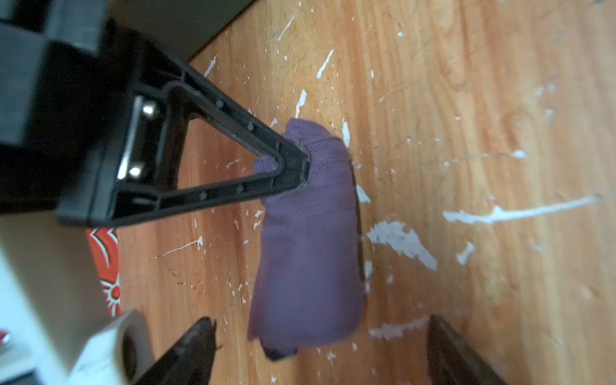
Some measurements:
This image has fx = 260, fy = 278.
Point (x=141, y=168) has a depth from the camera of 9.5 cm.
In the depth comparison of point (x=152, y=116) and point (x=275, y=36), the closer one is point (x=152, y=116).
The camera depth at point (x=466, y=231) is 11.4 cm.
